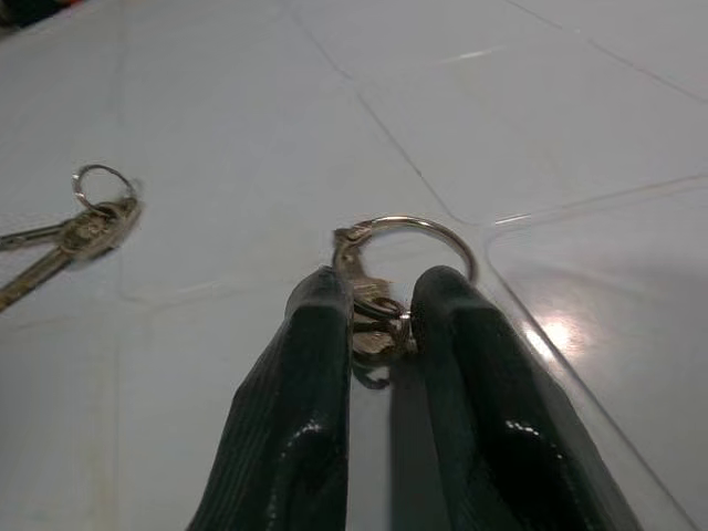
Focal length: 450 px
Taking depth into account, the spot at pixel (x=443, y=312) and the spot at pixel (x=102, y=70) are 250 millimeters apart.
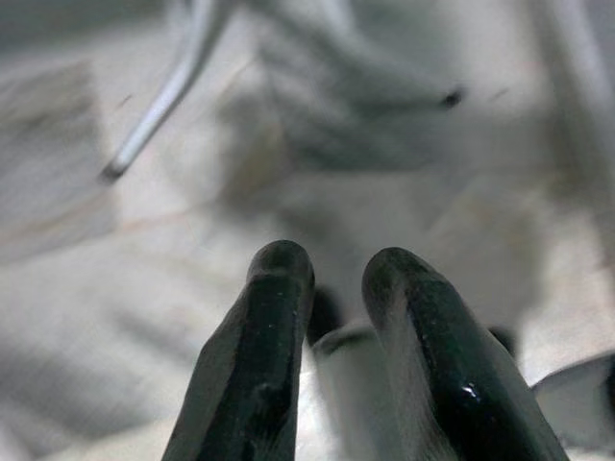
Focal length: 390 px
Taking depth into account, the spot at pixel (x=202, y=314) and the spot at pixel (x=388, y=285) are 563 millimeters apart.
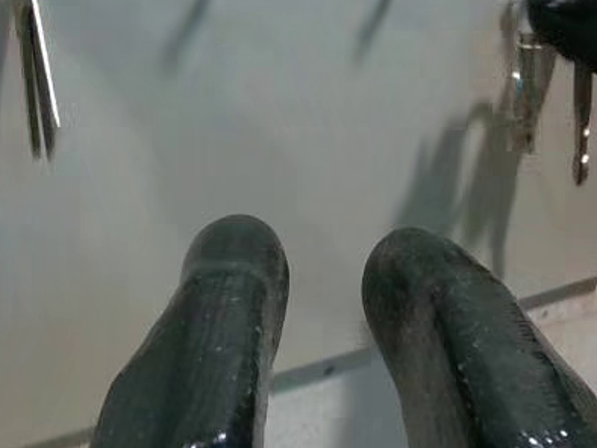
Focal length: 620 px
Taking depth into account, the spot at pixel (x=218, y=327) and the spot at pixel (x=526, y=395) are 33 millimeters apart.
